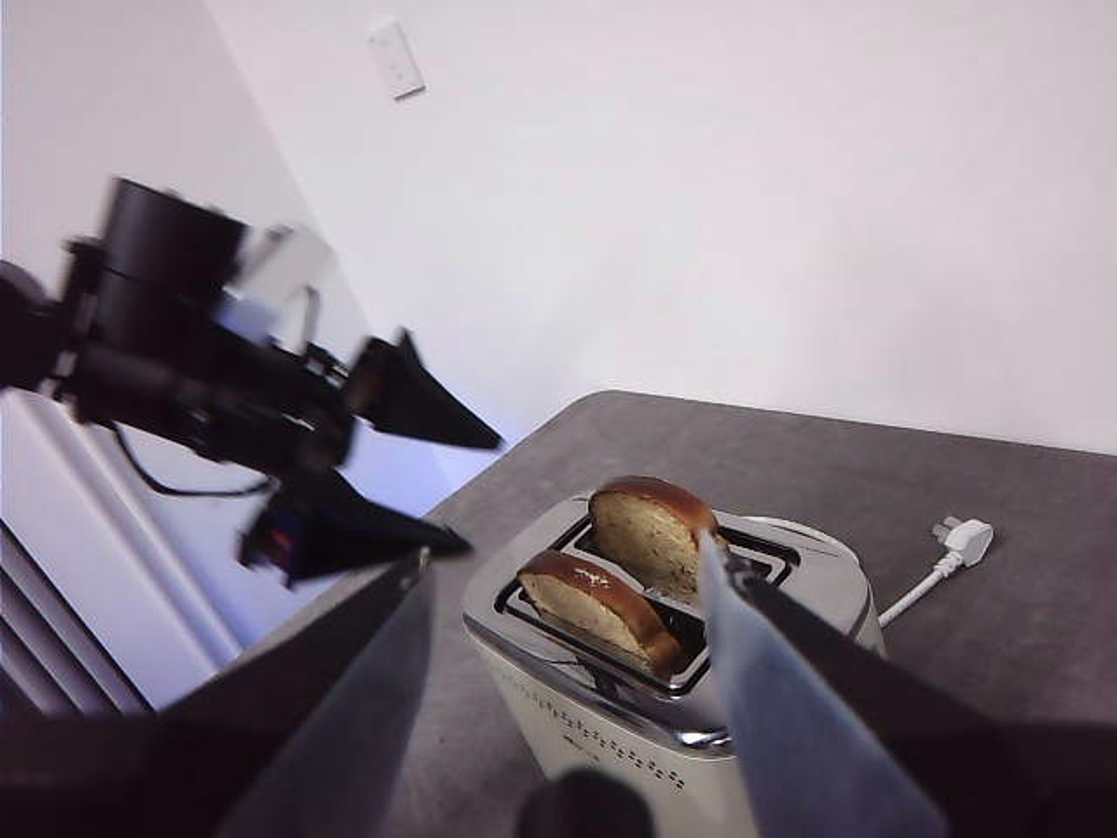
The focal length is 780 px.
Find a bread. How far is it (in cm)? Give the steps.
Position in the image: (576, 594)
Endpoints: (525, 567), (684, 654)
Apparent span = √((684 − 525)² + (654 − 567)²) = 181 px
Physical span ≈ 10.1 cm
Distance = focal length × physical span / apparent span = 780 × 10.1 / 181 = 43.5 cm
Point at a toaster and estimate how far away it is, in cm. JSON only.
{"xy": [587, 707], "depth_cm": 41.5}
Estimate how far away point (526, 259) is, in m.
1.129
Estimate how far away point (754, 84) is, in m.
0.757
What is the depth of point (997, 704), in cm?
53.0
